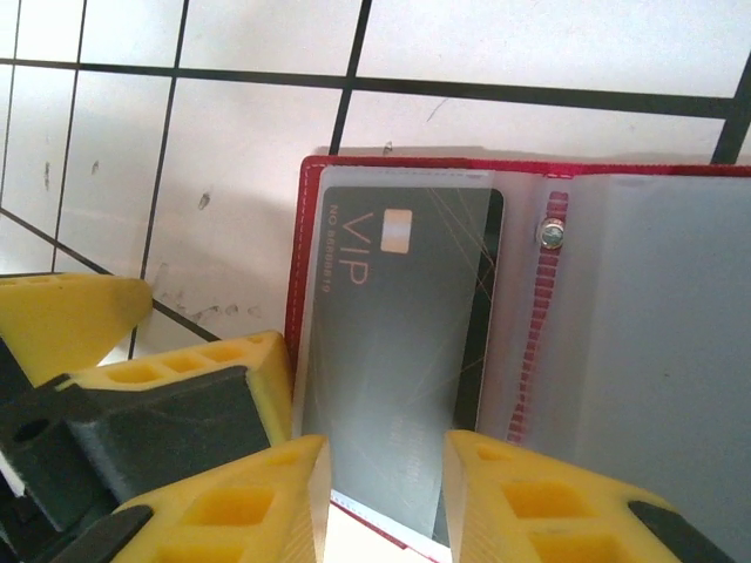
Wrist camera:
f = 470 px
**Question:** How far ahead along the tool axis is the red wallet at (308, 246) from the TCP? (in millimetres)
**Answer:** The fingertips would draw even with the red wallet at (308, 246) after a forward move of 68 millimetres.

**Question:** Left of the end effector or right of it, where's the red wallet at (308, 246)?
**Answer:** In this image, the red wallet at (308, 246) sits on the gripper's left.

